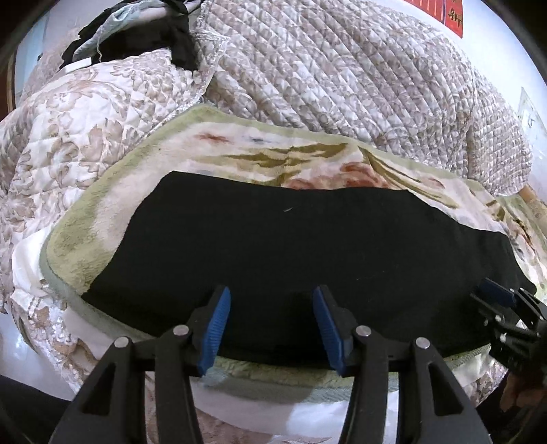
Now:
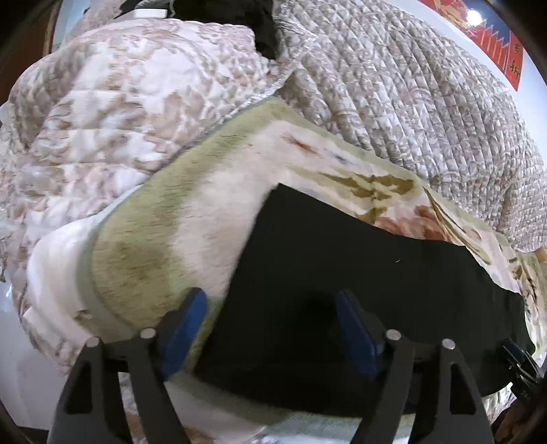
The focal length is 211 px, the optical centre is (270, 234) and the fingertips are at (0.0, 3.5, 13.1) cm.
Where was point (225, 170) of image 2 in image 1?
[135, 173]
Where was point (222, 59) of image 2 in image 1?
[135, 87]
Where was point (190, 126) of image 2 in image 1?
[113, 148]
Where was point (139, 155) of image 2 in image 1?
[78, 177]
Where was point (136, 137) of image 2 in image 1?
[74, 165]
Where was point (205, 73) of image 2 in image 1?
[119, 103]
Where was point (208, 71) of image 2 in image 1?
[122, 101]
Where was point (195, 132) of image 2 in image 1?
[120, 151]
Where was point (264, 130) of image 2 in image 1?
[177, 135]
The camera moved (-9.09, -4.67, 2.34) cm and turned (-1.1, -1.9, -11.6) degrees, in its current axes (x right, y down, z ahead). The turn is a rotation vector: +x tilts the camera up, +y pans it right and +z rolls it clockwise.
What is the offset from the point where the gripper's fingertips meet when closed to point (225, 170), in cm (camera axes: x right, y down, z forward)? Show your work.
Match in image 1: (135, 173)
Lens distortion: too large to triangulate
Depth by eye ~ 17.7 cm
Right of the camera ~ -3.9 cm
Down from the camera ~ -5.6 cm
From the fingertips = (right, down, depth) - fingertips = (-3.9, -5.6, 17.7) - (0.0, 3.5, 13.1) = (-3.9, -9.1, 4.6) cm
Between the fingers? no
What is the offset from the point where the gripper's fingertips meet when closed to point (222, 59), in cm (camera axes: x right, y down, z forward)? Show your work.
Match in image 1: (135, 87)
Lens distortion: too large to triangulate
Depth by eye ~ 19.1 cm
Right of the camera ~ -6.0 cm
Down from the camera ~ -21.9 cm
From the fingertips = (right, down, depth) - fingertips = (-6.0, -21.9, 19.1) - (0.0, 3.5, 13.1) = (-6.0, -25.4, 6.0) cm
Between the fingers? no
